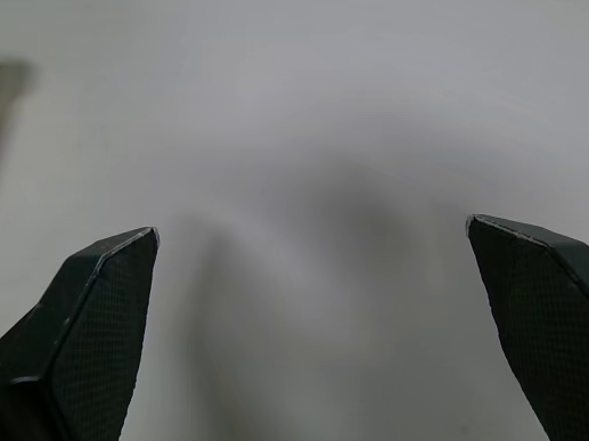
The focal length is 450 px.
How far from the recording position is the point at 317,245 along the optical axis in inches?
4.86

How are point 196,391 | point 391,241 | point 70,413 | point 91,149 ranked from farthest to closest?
point 91,149, point 391,241, point 196,391, point 70,413

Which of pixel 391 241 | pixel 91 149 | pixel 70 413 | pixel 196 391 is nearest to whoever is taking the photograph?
pixel 70 413

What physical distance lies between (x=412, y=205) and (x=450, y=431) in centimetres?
5.8

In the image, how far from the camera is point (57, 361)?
0.056 meters

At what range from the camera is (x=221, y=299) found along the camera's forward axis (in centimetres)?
11.5

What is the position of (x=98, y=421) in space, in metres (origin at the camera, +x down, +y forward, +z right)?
(0.030, 0.066, -0.029)

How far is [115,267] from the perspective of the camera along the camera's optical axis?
0.246 feet

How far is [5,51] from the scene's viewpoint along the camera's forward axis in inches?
6.68

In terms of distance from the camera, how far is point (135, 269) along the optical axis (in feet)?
0.279

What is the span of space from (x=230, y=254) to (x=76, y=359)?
6.3 centimetres

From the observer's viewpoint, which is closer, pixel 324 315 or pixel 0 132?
pixel 324 315

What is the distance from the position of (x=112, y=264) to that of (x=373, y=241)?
7.1 centimetres

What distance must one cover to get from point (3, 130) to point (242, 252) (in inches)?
3.93

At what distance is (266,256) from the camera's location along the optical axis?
122 millimetres

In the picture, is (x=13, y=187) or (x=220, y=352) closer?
(x=220, y=352)

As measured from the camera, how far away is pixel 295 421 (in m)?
0.101

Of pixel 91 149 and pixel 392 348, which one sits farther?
pixel 91 149

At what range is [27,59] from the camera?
0.168 metres

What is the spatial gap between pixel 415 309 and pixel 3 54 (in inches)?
6.99

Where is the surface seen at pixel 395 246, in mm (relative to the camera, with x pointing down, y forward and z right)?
(7, 121, 27)

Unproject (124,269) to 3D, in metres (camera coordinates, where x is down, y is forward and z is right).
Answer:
(0.009, 0.079, -0.030)

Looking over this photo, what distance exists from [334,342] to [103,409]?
0.189 ft
